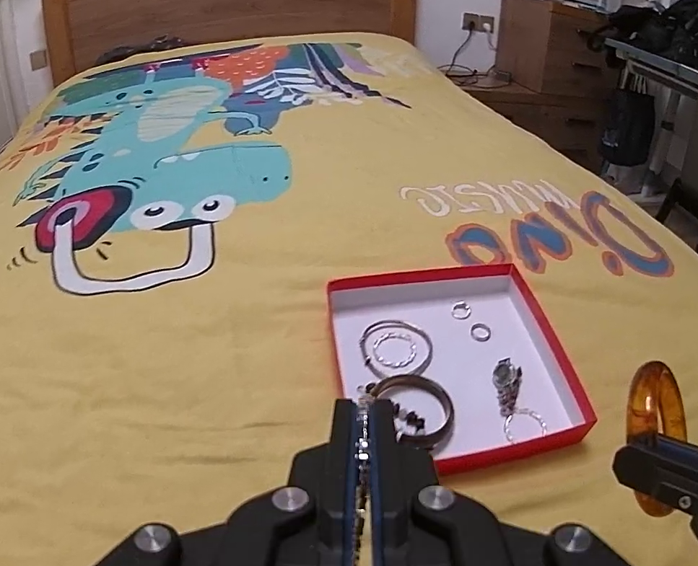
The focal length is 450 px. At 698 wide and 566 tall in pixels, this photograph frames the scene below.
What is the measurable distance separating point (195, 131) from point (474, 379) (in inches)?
32.18

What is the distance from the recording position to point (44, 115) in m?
1.119

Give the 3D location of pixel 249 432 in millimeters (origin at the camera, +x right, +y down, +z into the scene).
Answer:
(-85, 126, 352)

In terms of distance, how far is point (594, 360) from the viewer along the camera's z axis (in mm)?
401

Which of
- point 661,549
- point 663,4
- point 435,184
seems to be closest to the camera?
point 661,549

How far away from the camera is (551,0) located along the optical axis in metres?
1.419

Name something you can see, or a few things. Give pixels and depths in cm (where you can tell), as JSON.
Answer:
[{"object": "dark chunky bracelet", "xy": [428, 408]}, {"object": "bed", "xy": [80, 400], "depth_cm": 36.5}]

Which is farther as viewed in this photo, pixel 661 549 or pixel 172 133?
pixel 172 133

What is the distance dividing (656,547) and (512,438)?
0.166 meters

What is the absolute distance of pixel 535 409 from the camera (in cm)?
36.2

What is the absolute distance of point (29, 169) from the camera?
0.824m

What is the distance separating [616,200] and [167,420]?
778 mm

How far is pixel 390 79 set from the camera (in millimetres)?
1240

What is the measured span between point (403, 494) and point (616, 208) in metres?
0.756

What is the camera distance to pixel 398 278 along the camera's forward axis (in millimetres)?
451

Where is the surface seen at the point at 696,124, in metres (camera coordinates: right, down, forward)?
(0.954, -0.452, 0.889)

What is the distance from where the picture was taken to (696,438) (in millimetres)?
316

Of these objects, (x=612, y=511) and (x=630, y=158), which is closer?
(x=612, y=511)
